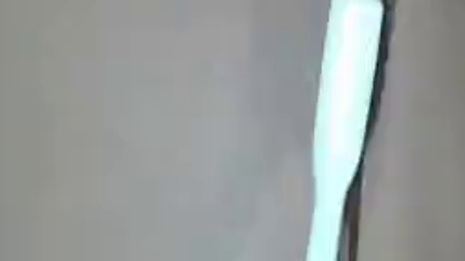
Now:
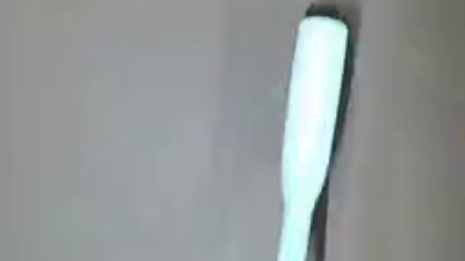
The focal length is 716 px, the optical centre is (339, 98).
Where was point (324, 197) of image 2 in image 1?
[357, 181]
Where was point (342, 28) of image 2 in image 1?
[378, 4]
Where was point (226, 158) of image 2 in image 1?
[256, 141]
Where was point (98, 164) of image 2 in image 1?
[124, 145]
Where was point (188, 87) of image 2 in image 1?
[216, 66]
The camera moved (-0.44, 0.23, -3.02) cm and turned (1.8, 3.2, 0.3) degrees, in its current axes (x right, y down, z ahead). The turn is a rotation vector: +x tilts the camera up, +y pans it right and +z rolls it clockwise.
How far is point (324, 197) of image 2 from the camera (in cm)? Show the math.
In image 1: (357, 181)
Lens distortion: small
With the camera's turn undone = (357, 181) rotated by (-1.8, -3.2, -0.3) degrees = (317, 204)
Disparity in x = 317 - 324 = -7 px, too small to triangulate
Depth ≈ 61.8 cm
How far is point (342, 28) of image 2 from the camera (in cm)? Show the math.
In image 1: (378, 4)
Lens distortion: small
With the camera's turn undone = (378, 4) rotated by (-1.8, -3.2, -0.3) degrees = (337, 27)
Disparity in x = 337 - 342 = -5 px, too small to triangulate
Depth ≈ 55.7 cm
